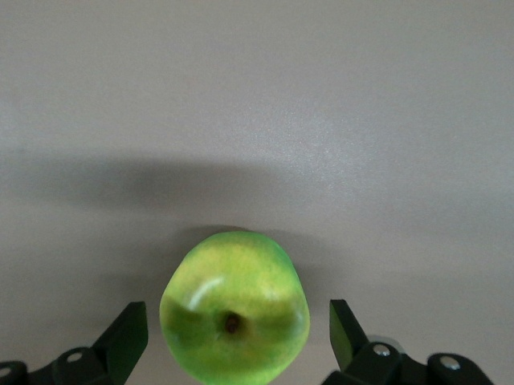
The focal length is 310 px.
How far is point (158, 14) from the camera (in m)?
0.195
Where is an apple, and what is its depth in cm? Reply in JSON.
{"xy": [234, 310], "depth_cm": 15.2}
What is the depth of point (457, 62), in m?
0.204
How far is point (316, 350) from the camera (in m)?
0.217
